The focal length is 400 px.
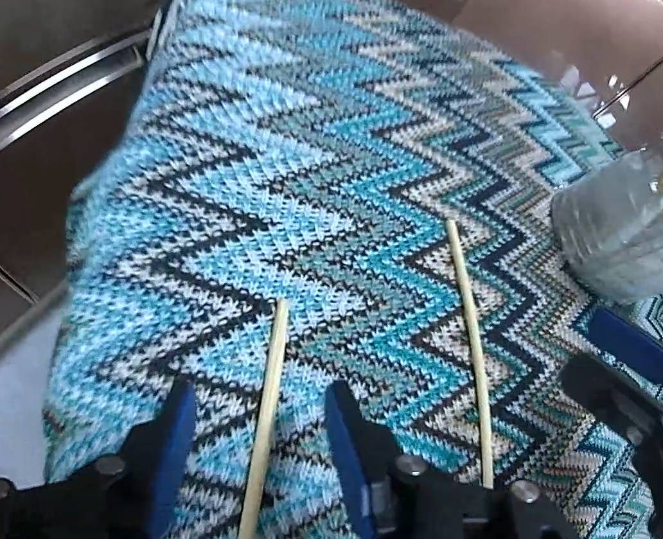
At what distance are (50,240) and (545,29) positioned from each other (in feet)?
3.694

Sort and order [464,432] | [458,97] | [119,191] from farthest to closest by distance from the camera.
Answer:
[458,97], [464,432], [119,191]

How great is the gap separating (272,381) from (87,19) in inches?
10.07

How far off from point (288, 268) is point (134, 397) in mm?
84

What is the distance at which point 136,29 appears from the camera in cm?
23.2

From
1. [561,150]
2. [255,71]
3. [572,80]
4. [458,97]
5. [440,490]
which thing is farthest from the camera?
[572,80]

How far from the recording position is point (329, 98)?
0.215 meters

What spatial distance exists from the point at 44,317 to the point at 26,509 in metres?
0.558

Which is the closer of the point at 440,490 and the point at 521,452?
the point at 440,490

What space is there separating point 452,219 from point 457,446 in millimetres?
123

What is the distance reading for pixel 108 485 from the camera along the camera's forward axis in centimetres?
6.2

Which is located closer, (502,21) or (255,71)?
(255,71)

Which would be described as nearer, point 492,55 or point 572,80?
point 492,55

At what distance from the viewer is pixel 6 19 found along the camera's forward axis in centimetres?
13.2

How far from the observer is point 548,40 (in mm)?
780

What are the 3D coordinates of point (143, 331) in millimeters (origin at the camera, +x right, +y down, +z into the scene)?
(-71, 24, 138)

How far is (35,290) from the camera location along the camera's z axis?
0.391 meters

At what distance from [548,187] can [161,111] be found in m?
0.282

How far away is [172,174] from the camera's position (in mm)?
164

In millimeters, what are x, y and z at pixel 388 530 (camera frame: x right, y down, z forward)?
(14, 51, 65)

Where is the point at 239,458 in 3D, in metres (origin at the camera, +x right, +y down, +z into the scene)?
(-0.034, 0.073, 0.137)

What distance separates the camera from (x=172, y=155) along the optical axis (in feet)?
0.548

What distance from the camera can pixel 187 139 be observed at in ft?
0.568
